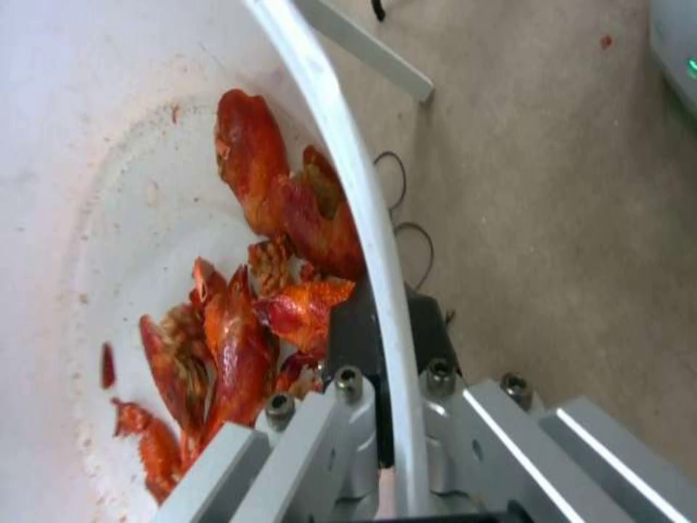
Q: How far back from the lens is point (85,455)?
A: 0.204 metres
